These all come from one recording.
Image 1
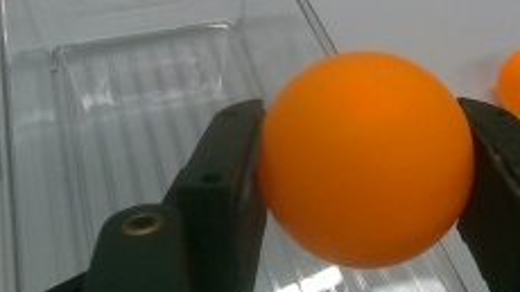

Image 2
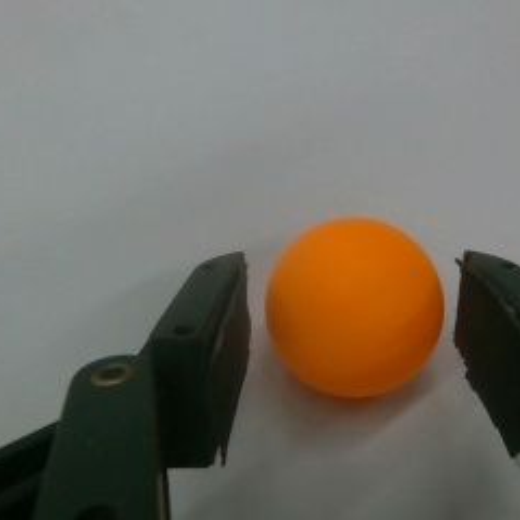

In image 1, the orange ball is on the right.
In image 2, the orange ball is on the right.
